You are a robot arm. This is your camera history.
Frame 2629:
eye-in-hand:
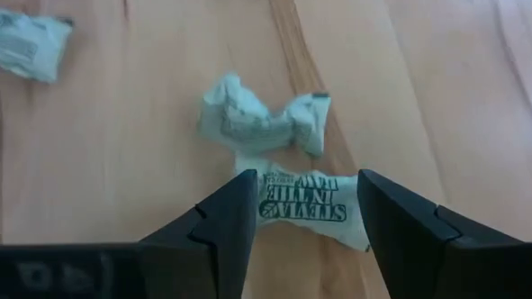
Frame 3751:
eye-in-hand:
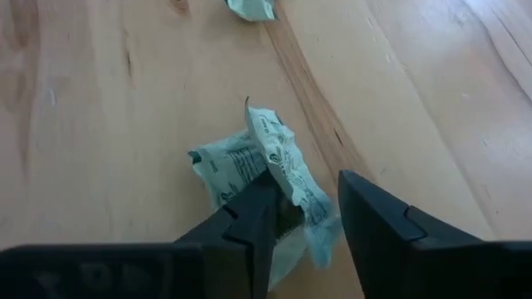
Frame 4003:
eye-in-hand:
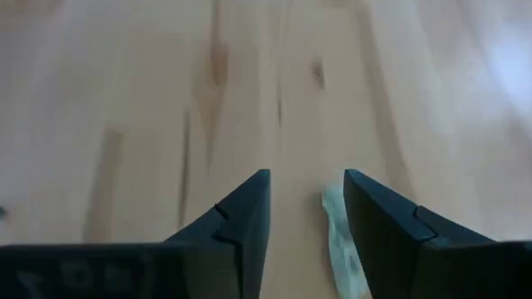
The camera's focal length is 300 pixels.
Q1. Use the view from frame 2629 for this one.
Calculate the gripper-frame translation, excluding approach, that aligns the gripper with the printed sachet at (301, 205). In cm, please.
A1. Left: 0.4 centimetres, down: 0.8 centimetres

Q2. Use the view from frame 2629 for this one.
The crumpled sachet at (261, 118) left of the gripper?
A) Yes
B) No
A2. A) Yes

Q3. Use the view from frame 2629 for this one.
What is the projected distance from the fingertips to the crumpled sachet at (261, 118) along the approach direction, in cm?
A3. 1.2 centimetres

